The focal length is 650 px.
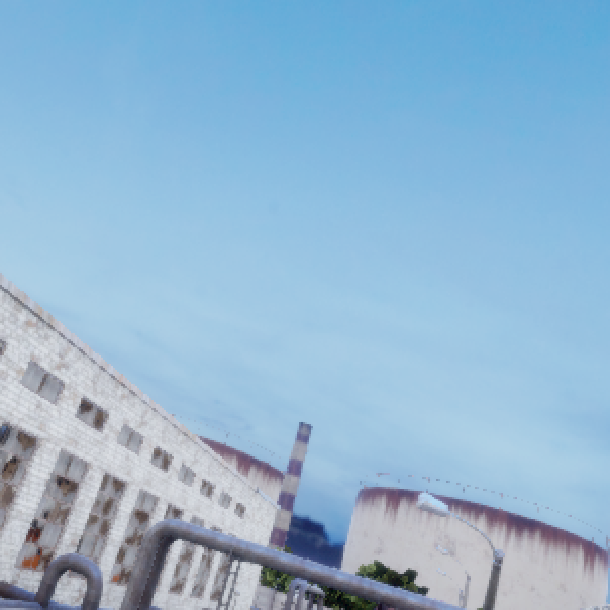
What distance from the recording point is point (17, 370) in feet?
79.3

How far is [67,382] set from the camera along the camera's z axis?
27.5 meters

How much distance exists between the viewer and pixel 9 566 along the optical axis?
83.8 ft

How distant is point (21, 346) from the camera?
2417cm

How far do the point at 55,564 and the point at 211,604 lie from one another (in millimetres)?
30611

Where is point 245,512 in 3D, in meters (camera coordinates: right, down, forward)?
(-5.43, 17.69, 55.11)

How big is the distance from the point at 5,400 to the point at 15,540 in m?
6.35

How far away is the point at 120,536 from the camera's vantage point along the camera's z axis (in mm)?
34317

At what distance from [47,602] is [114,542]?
11222 millimetres

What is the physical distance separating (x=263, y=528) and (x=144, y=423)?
30.4 metres

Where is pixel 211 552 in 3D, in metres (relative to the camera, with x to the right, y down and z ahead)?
(-7.64, 19.36, 50.21)

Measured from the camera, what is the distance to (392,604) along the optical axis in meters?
20.1

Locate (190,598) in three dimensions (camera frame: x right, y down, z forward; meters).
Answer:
(-8.44, 21.08, 45.92)

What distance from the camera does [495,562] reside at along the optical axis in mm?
19751

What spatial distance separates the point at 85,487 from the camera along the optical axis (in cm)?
3025

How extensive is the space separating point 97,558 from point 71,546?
10.9ft

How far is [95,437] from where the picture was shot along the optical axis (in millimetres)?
30440
